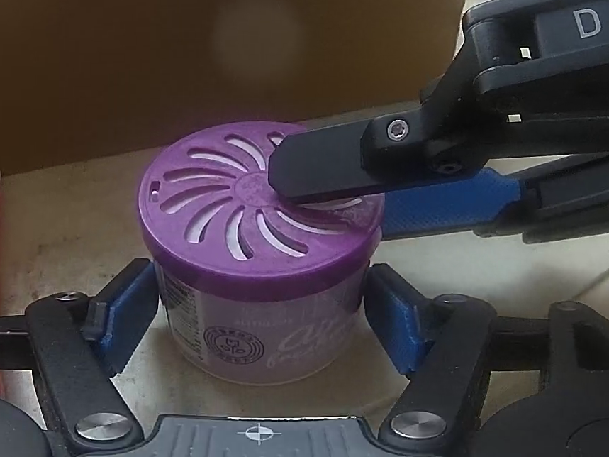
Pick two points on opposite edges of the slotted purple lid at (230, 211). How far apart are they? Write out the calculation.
True span ≈ 5.9 cm
Endpoints: (139, 211), (382, 211)
Apparent span = 382 − 139 = 243 px
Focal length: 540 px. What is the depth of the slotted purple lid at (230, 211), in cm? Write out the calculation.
Distance from the camera = focal length × true span / apparent span = 540 × 5.9 / 243 = 13.1 cm
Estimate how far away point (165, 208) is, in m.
0.128
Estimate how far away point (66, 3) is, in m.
0.216
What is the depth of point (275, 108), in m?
0.290
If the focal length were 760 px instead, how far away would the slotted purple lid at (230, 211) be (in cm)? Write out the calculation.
Distance from the camera = focal length × true span / apparent span = 760 × 5.9 / 243 = 18.5 cm
